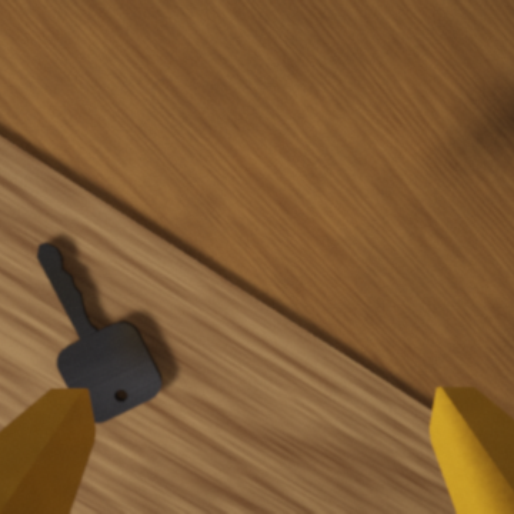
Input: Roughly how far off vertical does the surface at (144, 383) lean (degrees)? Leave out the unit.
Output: 90
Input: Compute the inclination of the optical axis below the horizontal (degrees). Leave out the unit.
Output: 84
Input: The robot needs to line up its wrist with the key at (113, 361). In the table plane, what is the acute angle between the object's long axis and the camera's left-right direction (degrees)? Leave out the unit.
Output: 65
